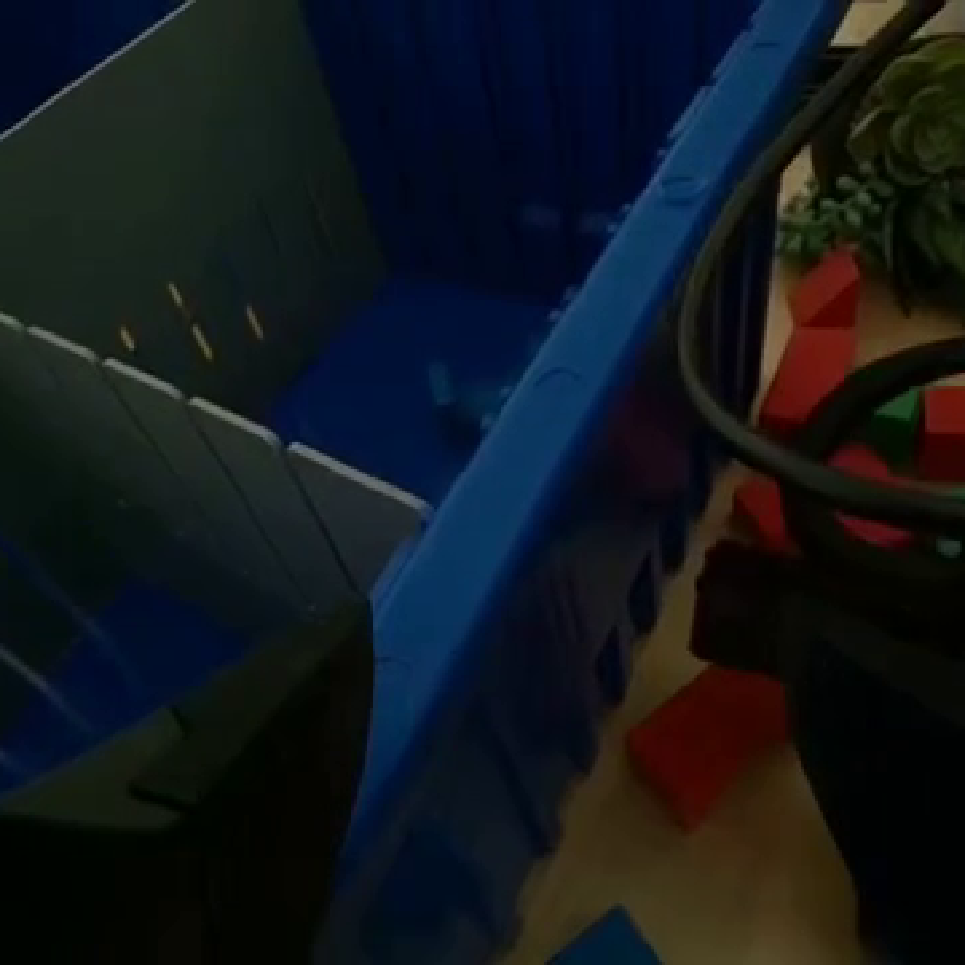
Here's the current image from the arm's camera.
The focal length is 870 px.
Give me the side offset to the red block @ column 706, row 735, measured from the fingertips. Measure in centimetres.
For the red block @ column 706, row 735: 5.5 centimetres right.
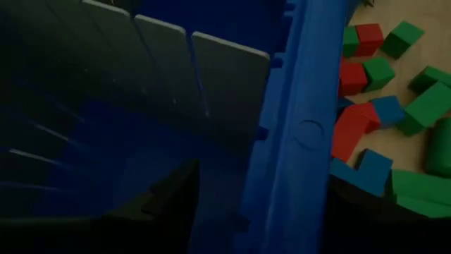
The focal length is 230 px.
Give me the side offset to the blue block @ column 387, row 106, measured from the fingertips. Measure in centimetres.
For the blue block @ column 387, row 106: 17.3 centimetres right.
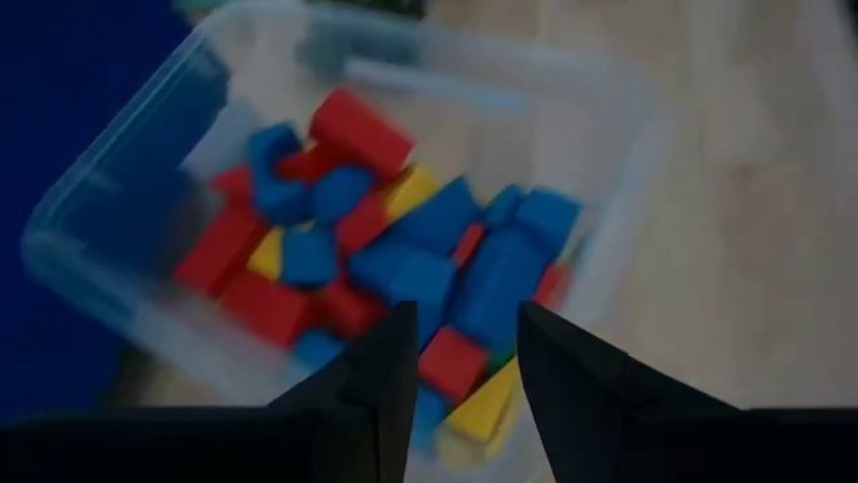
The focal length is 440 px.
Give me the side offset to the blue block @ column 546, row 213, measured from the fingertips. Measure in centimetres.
For the blue block @ column 546, row 213: 5.5 centimetres right.
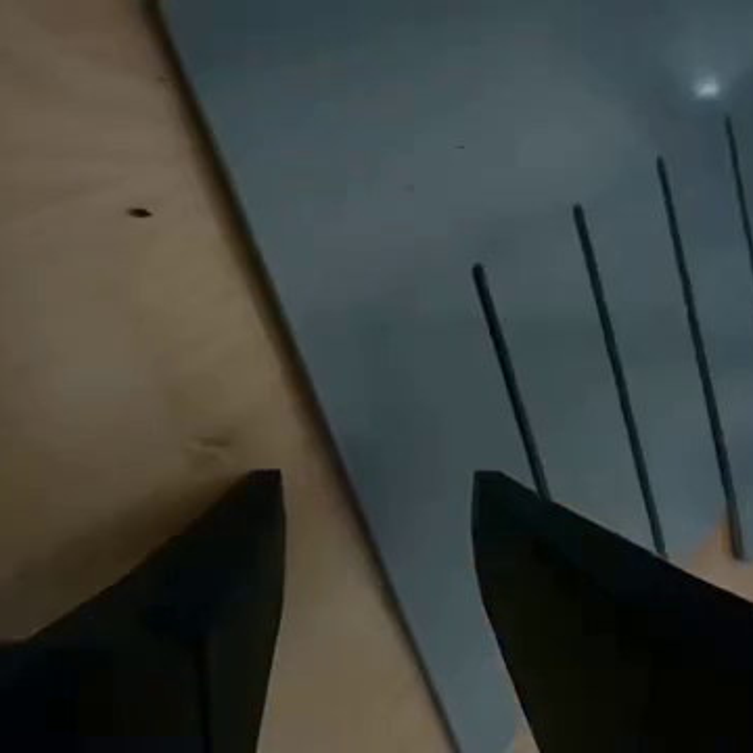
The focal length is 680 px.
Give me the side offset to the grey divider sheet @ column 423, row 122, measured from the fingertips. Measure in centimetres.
For the grey divider sheet @ column 423, row 122: 0.9 centimetres right.
